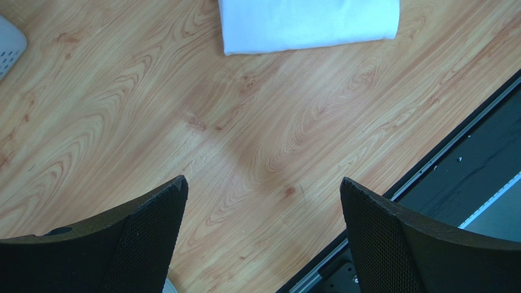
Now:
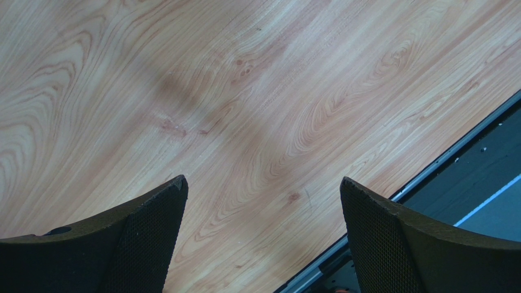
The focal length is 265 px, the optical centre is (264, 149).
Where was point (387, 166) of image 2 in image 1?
[370, 168]
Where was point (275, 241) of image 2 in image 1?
[275, 235]
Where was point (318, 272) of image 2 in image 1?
[317, 275]
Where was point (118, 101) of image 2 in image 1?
[162, 101]
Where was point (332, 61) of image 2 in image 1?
[314, 78]
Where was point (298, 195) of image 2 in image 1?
[293, 189]
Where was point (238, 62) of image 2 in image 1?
[245, 77]
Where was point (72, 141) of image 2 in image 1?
[127, 129]
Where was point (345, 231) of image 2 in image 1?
[340, 231]
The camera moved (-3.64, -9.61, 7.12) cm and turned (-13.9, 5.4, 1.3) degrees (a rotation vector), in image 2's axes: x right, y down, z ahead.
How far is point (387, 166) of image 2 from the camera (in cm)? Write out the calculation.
In image 1: (370, 168)
Lens distortion: small
Corrected for the turn = (370, 168) rotated by (13.9, -5.4, -1.3) degrees = (343, 102)
Disparity in y = 102 - 166 = -64 px
Pixels from centre = 102 - 149 = -47 px
Depth = (focal length * move down - pixels from centre * move ahead) / disparity = (265 * (-9.61) - (-47) * 7.12) / (-64) = (-2546.65 - (-334.64)) / (-64) = -2212.01 / (-64) = 34.6 cm
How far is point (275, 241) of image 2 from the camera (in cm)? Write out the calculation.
In image 1: (275, 235)
Lens distortion: small
Corrected for the turn = (275, 235) rotated by (13.9, -5.4, -1.3) degrees = (251, 168)
Disparity in y = 168 - 241 = -73 px
Pixels from centre = 168 - 149 = 19 px
Depth = (focal length * move down - pixels from centre * move ahead) / disparity = (265 * (-9.61) - 19 * 7.12) / (-73) = (-2546.65 - 135.28) / (-73) = -2681.93 / (-73) = 36.7 cm
